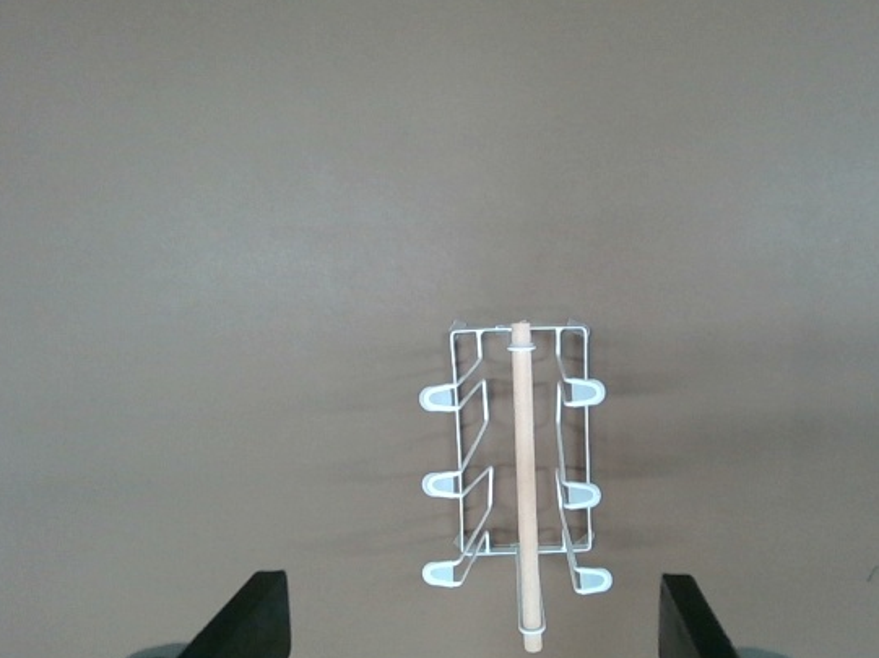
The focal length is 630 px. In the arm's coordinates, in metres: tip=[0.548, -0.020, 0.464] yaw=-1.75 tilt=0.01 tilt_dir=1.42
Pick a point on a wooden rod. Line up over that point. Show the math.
Wooden rod: at (520, 330)
Where the gripper would land: (507, 395)
Gap right in the picture: about 0.014 m
Gap up in the picture: about 0.068 m
Picture right, in the arm's axes = (cos(yaw), sin(yaw)) = (cos(-1.75), sin(-1.75)) = (-0.178, -0.984)
Picture up, in the arm's axes = (-sin(yaw), cos(yaw)) = (0.984, -0.178)
Move = gap right * picture right + gap up * picture up = 0.014 * (-0.178, -0.984) + 0.068 * (0.984, -0.178) = (0.064, -0.026) m
Goal = tip + move = (0.548, -0.020) + (0.064, -0.026) = (0.612, -0.046) m
Distance to move = sqrt(0.064^2 + (-0.026)^2) = 0.069 m
Lined up before moving (within 0.02 m)? 0.069 >= 0.02, so no
